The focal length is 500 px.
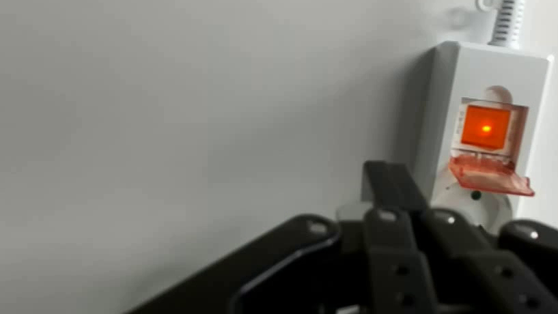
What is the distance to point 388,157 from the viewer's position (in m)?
0.29

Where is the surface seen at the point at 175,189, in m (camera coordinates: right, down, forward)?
(-0.061, 0.019, 0.301)

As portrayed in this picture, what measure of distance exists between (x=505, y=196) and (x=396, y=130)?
2.69 inches

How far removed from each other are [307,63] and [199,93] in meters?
0.06

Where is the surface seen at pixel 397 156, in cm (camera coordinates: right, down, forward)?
(6.9, 0.0, 28.9)

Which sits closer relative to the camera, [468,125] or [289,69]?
[468,125]

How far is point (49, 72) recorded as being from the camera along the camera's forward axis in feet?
0.96

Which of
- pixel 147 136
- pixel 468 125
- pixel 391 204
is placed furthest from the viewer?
pixel 147 136

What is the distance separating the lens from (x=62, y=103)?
29.5 cm

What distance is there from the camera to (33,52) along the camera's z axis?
0.29m

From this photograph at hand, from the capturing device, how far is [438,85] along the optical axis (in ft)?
0.85

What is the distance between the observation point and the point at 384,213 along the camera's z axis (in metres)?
0.13

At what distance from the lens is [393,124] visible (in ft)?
0.93

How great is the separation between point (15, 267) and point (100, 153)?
93 millimetres

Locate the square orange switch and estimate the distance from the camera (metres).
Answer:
(478,124), 0.247 metres

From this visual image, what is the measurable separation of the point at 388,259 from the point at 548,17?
22.9 centimetres

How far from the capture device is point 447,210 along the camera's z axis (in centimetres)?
13.1

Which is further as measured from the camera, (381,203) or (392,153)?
(392,153)
